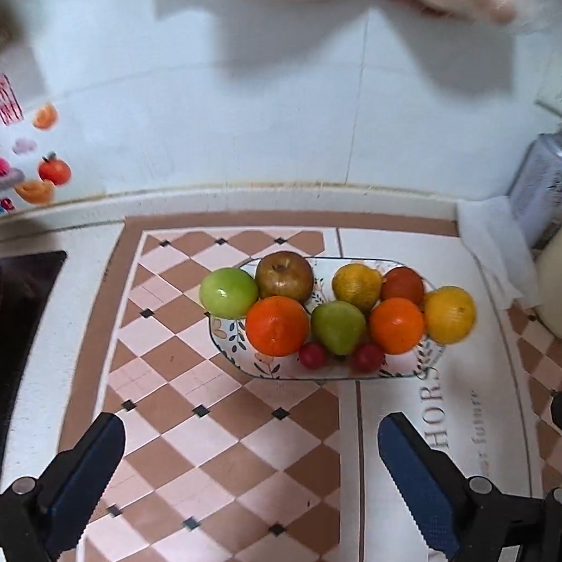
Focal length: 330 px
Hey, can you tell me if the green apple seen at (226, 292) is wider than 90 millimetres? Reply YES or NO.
NO
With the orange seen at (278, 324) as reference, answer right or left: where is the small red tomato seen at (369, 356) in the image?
right
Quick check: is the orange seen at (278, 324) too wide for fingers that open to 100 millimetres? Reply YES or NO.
NO
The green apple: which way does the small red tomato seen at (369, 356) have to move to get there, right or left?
left
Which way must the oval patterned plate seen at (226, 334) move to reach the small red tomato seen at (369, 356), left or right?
right
